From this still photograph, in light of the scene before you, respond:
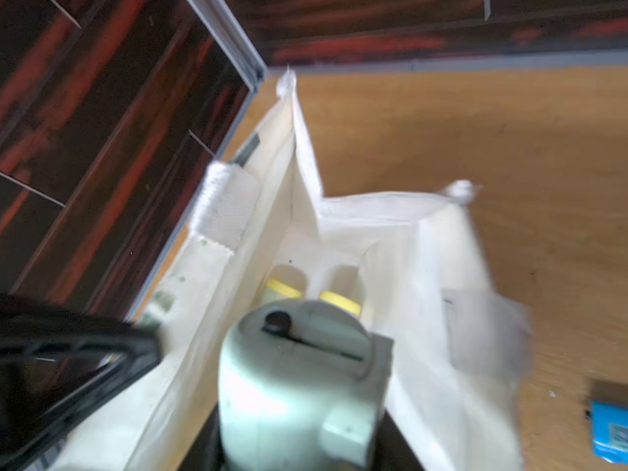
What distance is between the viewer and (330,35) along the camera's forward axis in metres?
0.54

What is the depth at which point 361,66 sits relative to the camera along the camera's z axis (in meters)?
0.54

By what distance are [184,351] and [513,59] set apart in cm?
49.2

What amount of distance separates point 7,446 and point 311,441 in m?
0.13

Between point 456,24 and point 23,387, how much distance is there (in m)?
0.54

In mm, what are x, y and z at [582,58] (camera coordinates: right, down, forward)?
(302, -187, 395)

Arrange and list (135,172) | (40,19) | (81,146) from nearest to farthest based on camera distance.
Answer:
1. (40,19)
2. (81,146)
3. (135,172)

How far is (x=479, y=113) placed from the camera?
41.8cm

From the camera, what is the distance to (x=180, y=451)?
0.16 m

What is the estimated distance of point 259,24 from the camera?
57.3 centimetres

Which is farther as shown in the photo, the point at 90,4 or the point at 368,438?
the point at 90,4

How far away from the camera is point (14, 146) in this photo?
413 mm

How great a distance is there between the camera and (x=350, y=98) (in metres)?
0.52

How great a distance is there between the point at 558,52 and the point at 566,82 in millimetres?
54

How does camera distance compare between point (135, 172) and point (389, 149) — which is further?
point (135, 172)

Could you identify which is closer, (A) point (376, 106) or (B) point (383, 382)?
(B) point (383, 382)

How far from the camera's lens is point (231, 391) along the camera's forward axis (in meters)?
0.07

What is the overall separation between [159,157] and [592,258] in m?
0.62

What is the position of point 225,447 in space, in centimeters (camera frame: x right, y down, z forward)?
(-2.0, 4.4, 7.1)

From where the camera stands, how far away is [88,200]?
507 mm

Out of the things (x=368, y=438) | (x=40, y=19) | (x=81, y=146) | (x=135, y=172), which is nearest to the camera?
(x=368, y=438)

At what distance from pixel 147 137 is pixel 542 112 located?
1.902ft

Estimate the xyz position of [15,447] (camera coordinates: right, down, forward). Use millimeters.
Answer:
(-115, 76, 116)
